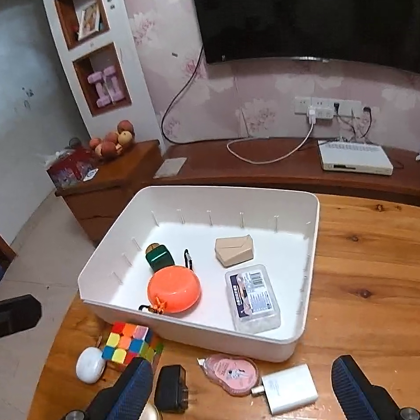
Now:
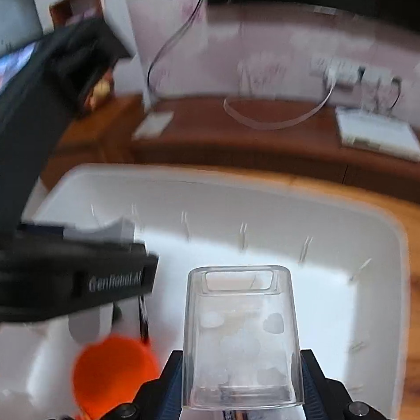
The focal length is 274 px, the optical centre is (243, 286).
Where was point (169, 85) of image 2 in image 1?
[181, 133]
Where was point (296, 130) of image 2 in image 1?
[287, 163]
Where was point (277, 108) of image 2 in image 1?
[270, 147]
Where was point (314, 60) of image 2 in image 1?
[297, 102]
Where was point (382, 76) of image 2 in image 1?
[354, 107]
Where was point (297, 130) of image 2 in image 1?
[287, 163]
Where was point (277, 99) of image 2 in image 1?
[270, 138]
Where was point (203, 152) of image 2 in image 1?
hidden
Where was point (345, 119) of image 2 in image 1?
[325, 148]
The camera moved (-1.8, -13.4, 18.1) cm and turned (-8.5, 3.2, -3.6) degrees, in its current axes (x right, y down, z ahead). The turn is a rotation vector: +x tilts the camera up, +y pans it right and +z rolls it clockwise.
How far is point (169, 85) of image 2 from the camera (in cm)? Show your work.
In image 1: (181, 133)
Lens distortion: too large to triangulate
Depth ≈ 98.6 cm
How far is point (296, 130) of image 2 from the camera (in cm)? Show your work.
In image 1: (287, 163)
Lens distortion: too large to triangulate
Depth ≈ 84.7 cm
